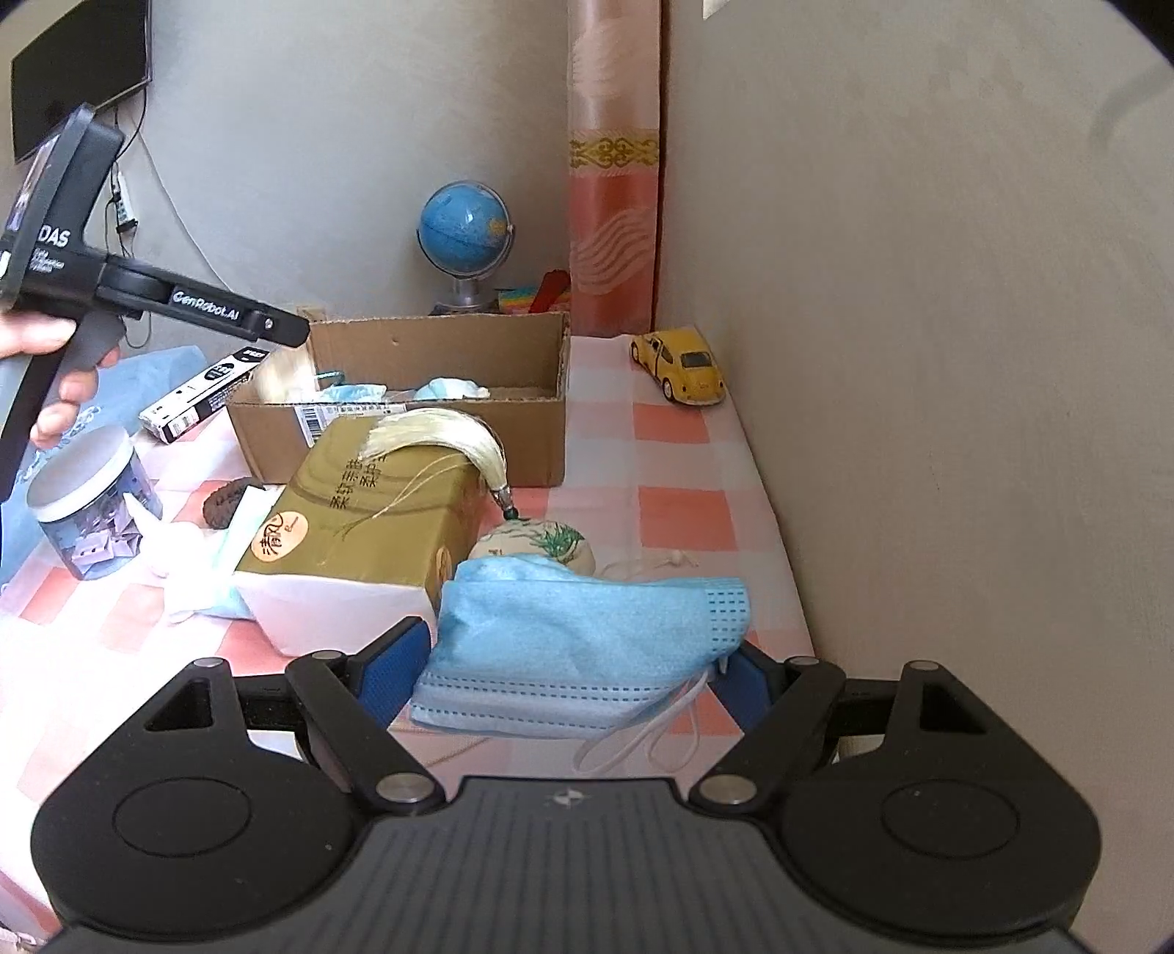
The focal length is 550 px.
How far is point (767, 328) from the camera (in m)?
0.346
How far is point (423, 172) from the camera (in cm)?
108.9
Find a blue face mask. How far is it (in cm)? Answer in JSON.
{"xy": [580, 646], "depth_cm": 11.3}
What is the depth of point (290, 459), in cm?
33.1
